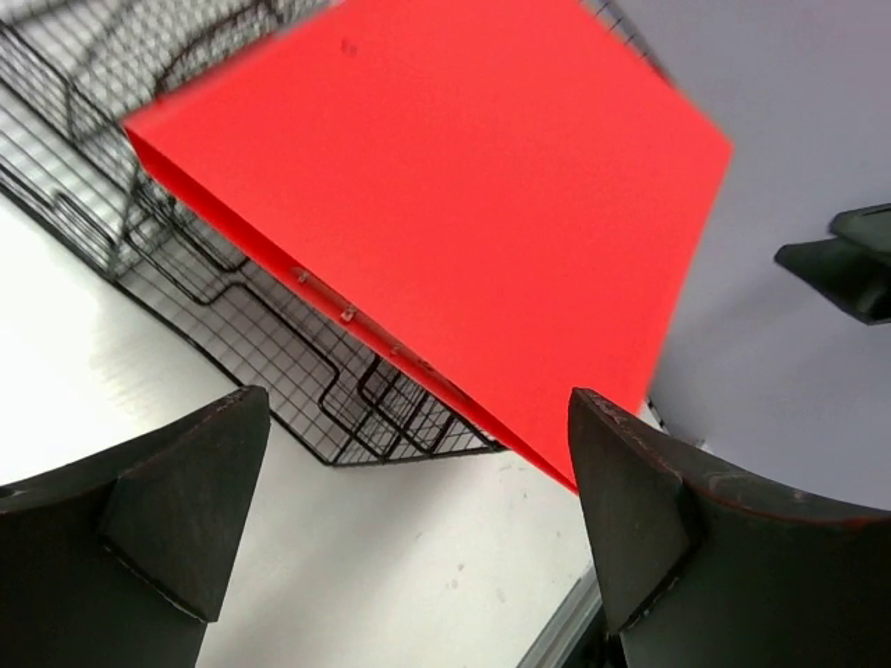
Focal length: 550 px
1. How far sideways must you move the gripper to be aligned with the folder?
Close to 0.009 metres right.
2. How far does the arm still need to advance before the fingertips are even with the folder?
0.124 metres in the pointing direction.
